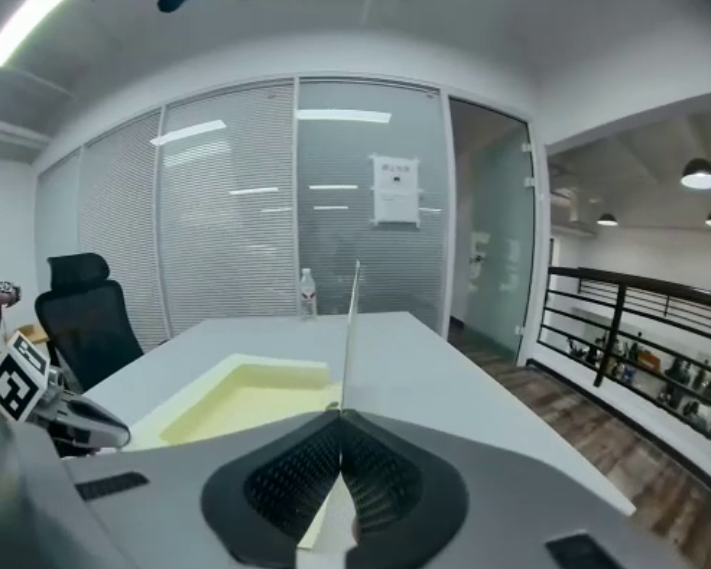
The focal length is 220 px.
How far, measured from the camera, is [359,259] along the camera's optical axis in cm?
149.3

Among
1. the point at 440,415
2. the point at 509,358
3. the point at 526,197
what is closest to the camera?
the point at 440,415

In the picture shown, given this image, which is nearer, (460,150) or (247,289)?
(247,289)

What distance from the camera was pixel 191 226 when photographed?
1302 millimetres

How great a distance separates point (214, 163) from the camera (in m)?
1.275

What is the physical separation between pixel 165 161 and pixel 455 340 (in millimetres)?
3341

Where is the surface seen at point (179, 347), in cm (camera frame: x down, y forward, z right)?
(20.3, 59.9, -60.3)

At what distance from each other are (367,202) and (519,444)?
145.3cm

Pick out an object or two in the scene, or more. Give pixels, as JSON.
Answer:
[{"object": "black office chair", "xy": [81, 311]}]

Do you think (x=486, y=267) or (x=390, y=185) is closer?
(x=390, y=185)

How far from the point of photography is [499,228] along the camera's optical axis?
194.5 centimetres

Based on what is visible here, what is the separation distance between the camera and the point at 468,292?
251.3 cm

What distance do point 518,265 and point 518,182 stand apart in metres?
0.754

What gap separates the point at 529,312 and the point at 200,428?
2.360 metres

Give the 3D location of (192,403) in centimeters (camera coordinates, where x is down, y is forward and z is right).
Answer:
(18.6, 26.5, -26.1)

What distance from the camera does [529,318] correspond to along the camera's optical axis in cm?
170.9

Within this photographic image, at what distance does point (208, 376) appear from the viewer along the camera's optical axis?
350mm

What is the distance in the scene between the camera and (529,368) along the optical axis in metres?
1.685
